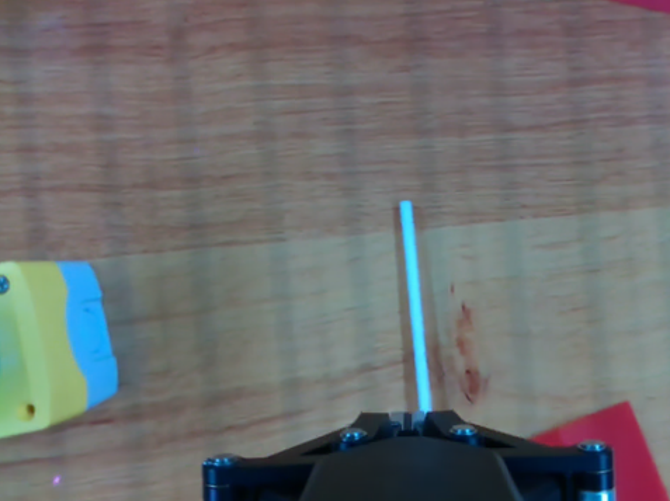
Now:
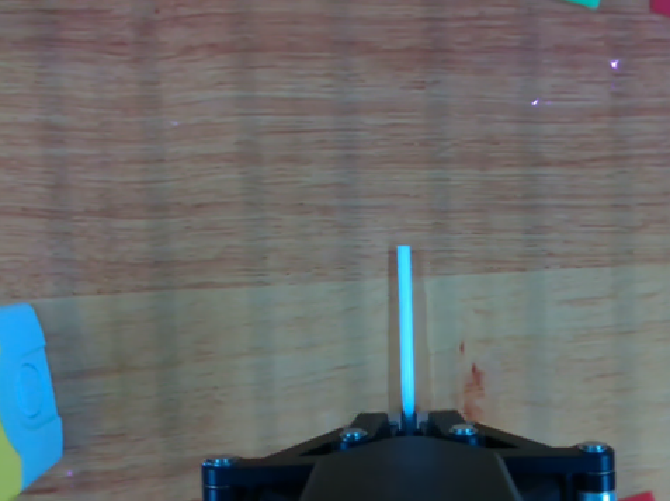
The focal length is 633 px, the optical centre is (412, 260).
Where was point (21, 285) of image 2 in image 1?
[81, 248]
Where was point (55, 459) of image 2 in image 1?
[112, 392]
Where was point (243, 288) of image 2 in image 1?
[264, 244]
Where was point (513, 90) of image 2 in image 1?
[484, 69]
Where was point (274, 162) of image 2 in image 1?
[286, 137]
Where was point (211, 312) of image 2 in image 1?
[238, 265]
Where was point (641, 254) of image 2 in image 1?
[602, 203]
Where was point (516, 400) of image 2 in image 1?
[500, 333]
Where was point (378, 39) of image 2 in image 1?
[369, 33]
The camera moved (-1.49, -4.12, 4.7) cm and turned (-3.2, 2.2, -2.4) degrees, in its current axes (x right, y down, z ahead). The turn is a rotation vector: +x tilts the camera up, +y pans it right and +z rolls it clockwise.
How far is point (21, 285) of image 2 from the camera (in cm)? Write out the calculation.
Same point in image 1: (81, 248)
Lens distortion: small
With the camera's turn undone = (81, 248) rotated by (3.2, -2.2, 2.4) degrees = (50, 197)
Shift in y = 197 − 285 = -88 px
Pixels from centre = 197 − 260 = -63 px
Depth = (focal length × move down − pixels from centre × move ahead) / shift = (633 × (-4.12) − (-63) × 4.7) / (-88) = (-2607.96 − (-296.1)) / (-88) = -2311.86 / (-88) = 26.3 cm
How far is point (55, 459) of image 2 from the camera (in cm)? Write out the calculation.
Same point in image 1: (112, 392)
Lens distortion: small
With the camera's turn undone = (112, 392) rotated by (3.2, -2.2, 2.4) degrees = (80, 344)
Shift in y = 344 − 459 = -115 px
Pixels from centre = 344 − 260 = 84 px
Depth = (focal length × move down − pixels from centre × move ahead) / shift = (633 × (-4.12) − 84 × 4.7) / (-115) = (-2607.96 − 394.8) / (-115) = -3002.76 / (-115) = 26.1 cm
